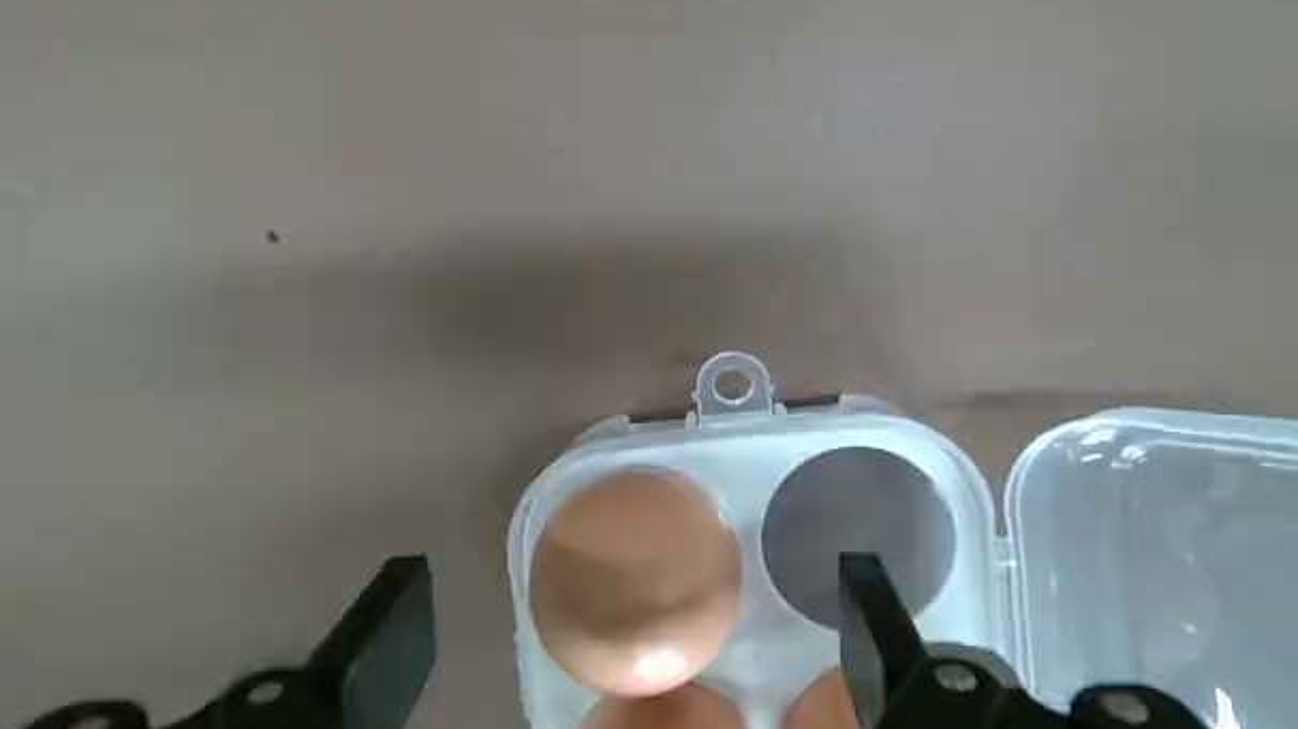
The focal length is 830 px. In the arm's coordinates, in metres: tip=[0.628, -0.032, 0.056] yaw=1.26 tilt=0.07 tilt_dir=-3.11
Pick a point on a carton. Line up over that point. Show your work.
Carton: at (751, 646)
Spot straight below the gripper: (641, 570)
Gap right in the image ≈ 0.022 m
Gap up in the image ≈ -0.027 m
Image right, in the arm's axes = (cos(yaw), sin(yaw)) = (cos(1.26), sin(1.26)) = (0.306, 0.952)
Image up, in the arm's axes = (-sin(yaw), cos(yaw)) = (-0.952, 0.306)
Move = gap right × image right + gap up × image up = 0.022 × (0.306, 0.952) + (-0.027) × (-0.952, 0.306) = (0.032, 0.013) m
Goal = tip + move = (0.628, -0.032) + (0.032, 0.013) = (0.660, -0.019) m
Distance to move = √(0.032² + 0.013²) = 0.035 m
Already lined up (within 0.02 m)? 0.035 ≥ 0.02, so no
